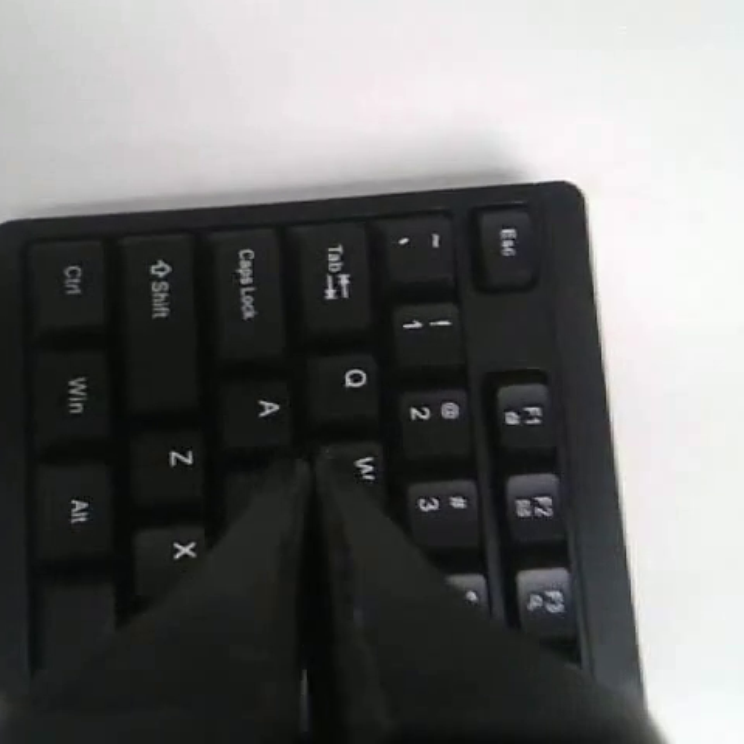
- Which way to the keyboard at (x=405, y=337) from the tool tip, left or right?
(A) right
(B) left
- A
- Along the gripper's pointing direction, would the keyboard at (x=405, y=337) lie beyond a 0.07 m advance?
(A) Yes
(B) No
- B
